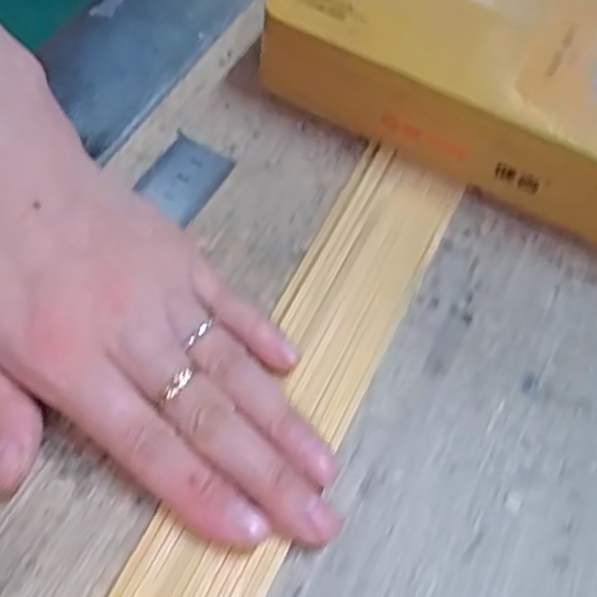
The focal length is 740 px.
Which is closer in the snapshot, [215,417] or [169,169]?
[215,417]

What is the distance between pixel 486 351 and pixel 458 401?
23 millimetres

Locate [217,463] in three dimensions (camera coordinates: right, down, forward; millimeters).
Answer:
(-24, 49, 214)

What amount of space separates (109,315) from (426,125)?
144 millimetres

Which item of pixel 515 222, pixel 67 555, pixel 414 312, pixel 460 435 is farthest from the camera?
pixel 515 222

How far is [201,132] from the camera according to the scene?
301 mm

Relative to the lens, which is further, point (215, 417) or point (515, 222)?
point (515, 222)

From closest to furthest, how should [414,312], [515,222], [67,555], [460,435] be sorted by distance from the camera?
[67,555]
[460,435]
[414,312]
[515,222]

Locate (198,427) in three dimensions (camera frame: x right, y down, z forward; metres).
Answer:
(-0.030, 0.038, 0.215)

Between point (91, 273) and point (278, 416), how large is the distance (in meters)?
0.072

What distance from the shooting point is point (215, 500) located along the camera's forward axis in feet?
0.687

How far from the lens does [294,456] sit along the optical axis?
0.221 m

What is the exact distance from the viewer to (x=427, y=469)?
0.235 meters

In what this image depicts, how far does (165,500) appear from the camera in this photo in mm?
212

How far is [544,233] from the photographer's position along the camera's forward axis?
29.2 centimetres

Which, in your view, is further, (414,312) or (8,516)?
(414,312)

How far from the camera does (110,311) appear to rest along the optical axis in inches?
8.67

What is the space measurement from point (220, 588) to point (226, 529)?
17 millimetres

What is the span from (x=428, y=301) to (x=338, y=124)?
0.292 feet

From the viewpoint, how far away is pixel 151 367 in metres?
0.220

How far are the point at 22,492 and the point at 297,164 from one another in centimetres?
16.3

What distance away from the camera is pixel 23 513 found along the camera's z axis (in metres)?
0.212

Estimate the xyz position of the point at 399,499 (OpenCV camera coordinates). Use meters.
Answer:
(0.031, 0.063, 0.229)
